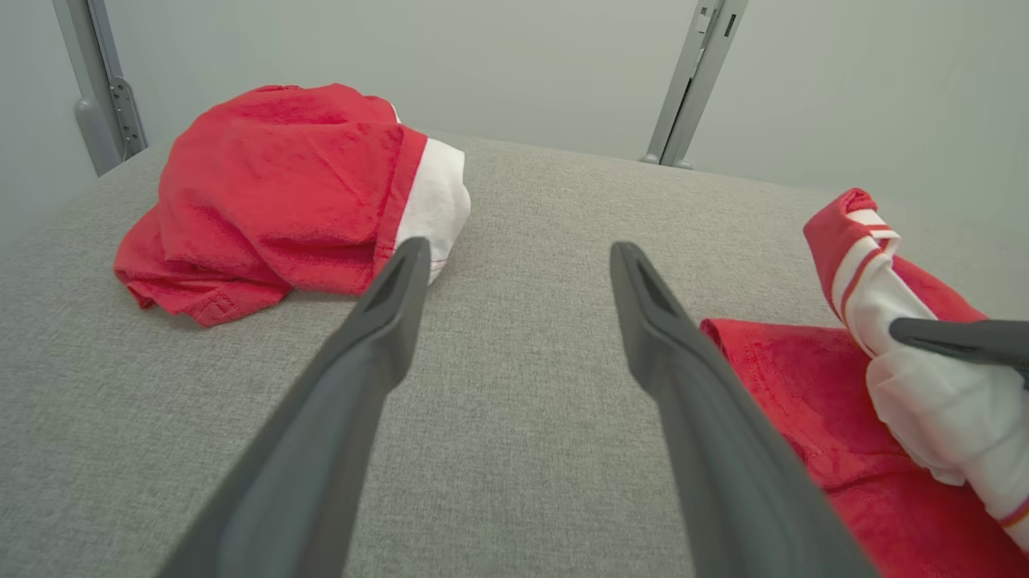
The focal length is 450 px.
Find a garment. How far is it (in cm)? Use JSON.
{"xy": [303, 184], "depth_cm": 24.4}
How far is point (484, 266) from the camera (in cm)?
28.8
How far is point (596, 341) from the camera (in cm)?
25.2
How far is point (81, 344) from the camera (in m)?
0.21
